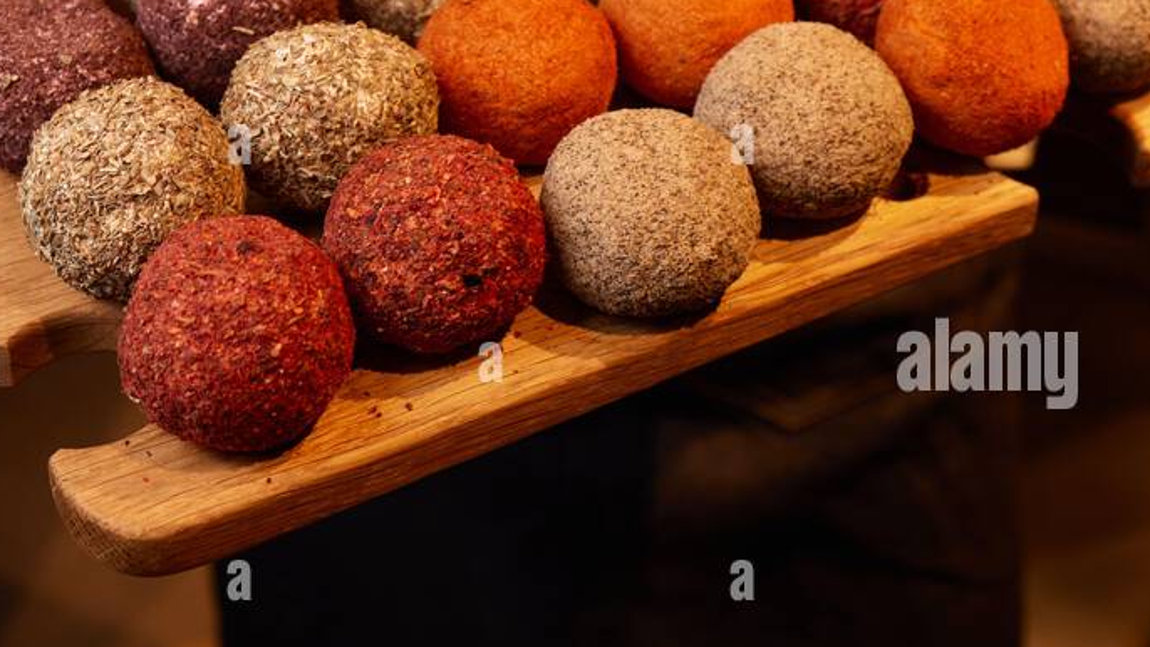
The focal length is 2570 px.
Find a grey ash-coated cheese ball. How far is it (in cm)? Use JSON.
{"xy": [124, 180], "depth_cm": 76.0}
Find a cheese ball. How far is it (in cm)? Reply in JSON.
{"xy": [235, 334], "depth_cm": 70.7}
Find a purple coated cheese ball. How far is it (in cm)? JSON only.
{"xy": [31, 66], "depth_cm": 80.4}
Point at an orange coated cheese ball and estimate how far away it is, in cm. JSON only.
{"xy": [974, 54], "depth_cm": 80.5}
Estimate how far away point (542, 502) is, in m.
0.987
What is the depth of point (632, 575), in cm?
99.4
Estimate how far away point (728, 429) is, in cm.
96.7
